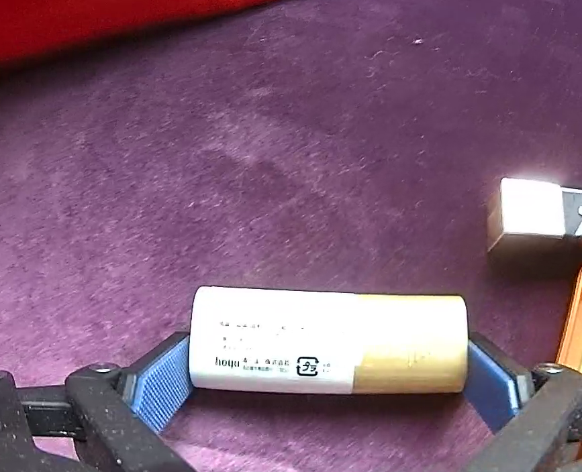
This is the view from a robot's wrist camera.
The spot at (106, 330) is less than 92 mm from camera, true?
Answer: Nope
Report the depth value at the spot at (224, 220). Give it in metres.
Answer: Approx. 0.173 m
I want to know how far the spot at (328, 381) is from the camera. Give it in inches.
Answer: Approx. 5.1 in
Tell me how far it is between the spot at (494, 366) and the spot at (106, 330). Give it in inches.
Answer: Approx. 4.8 in
